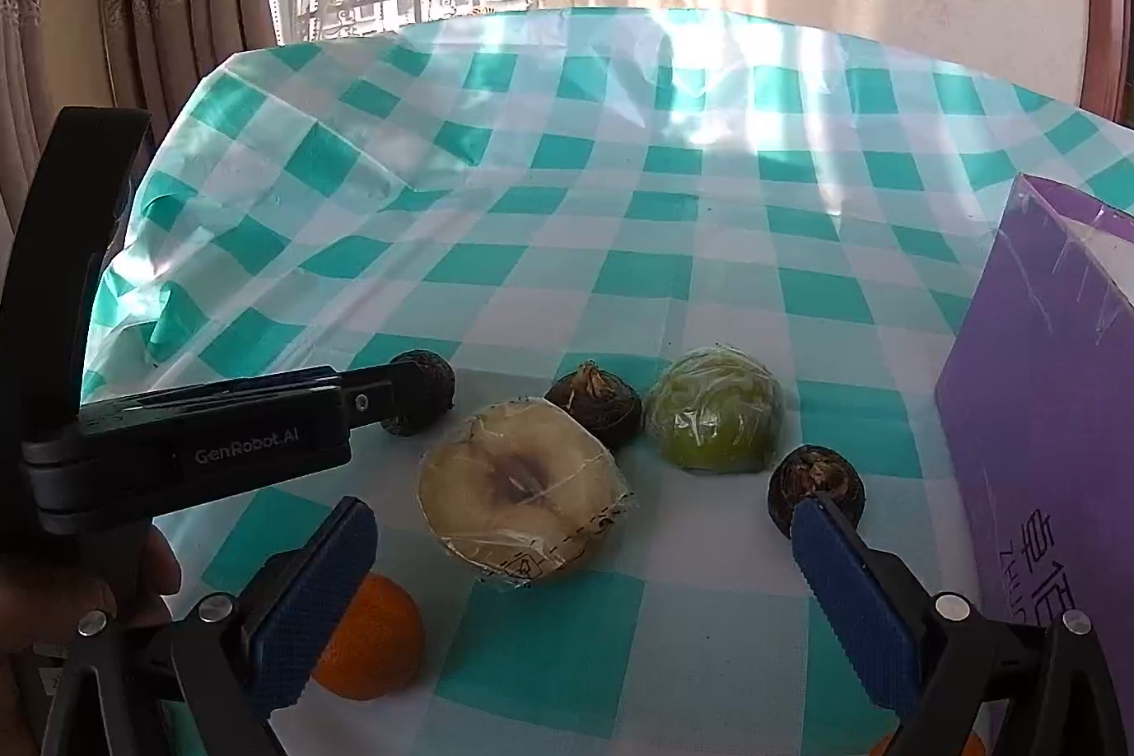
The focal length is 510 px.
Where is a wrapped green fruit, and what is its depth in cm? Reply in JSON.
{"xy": [711, 419], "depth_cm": 17.6}
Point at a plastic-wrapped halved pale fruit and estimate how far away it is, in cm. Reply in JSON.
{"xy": [520, 489], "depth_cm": 15.2}
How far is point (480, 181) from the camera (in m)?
0.459
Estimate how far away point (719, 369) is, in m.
0.186
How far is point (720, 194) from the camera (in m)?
0.411
